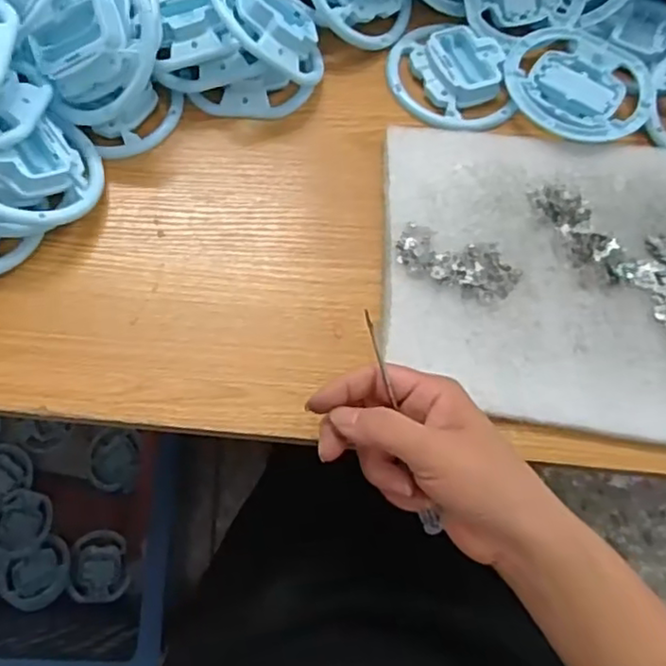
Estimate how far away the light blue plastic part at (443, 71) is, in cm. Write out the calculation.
Opposite edges: (386, 77), (503, 77)
Actual span: about 8.9 cm
Span in pixels = 503 - 386 = 117 px
Focal length: about 640 px
Distance from the camera = focal length * actual span / span in pixels = 640 * 8.9 / 117 = 48.7 cm
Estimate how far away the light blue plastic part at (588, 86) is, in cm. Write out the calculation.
Opposite edges: (505, 87), (653, 87)
Actual span: about 11.0 cm
Span in pixels = 653 - 505 = 148 px
Distance from the camera = focal length * actual span / span in pixels = 640 * 11.0 / 148 = 47.6 cm
